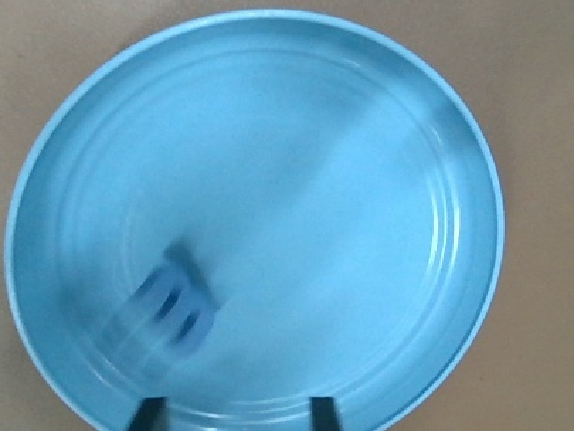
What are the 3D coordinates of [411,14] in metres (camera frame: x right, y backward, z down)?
(0.049, -0.217, -0.079)

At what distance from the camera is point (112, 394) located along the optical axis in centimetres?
23.5

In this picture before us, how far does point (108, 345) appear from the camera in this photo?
0.770ft

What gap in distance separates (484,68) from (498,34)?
0.046 ft

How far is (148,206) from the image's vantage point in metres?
0.222

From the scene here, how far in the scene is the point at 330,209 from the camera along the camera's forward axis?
235 mm

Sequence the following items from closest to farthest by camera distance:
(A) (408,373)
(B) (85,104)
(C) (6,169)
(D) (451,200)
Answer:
(B) (85,104)
(C) (6,169)
(D) (451,200)
(A) (408,373)

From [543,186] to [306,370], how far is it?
13.9 centimetres

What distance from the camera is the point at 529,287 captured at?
0.888ft

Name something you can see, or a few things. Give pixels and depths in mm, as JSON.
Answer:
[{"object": "light blue plate", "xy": [315, 165], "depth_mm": 227}, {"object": "blurred blue letter", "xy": [166, 314], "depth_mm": 234}]

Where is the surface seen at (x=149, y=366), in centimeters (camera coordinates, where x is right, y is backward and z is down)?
(-6.0, -23.8, 6.6)

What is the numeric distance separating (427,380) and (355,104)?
130mm

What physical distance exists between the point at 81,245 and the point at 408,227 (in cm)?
13.9

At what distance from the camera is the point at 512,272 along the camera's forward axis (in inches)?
10.48

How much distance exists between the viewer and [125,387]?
239mm

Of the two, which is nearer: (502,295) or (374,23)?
(374,23)

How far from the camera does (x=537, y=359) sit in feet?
0.944

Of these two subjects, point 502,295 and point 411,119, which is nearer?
point 411,119
